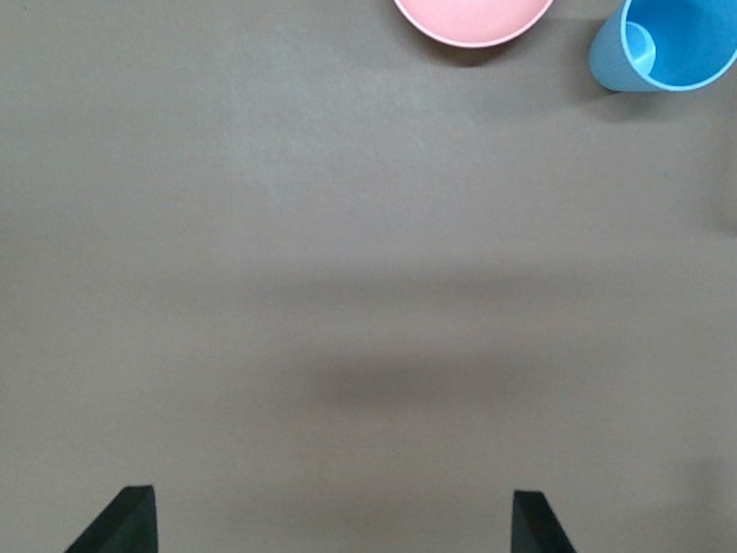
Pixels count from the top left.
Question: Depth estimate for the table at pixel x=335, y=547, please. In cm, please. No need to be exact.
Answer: About 57cm

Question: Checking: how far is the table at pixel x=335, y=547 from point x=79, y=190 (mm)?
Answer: About 400mm

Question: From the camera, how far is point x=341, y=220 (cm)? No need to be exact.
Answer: About 52cm

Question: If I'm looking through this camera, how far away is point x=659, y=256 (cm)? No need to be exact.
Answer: About 52cm

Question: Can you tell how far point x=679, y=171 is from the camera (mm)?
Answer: About 508mm

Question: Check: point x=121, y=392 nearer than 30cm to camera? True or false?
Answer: False

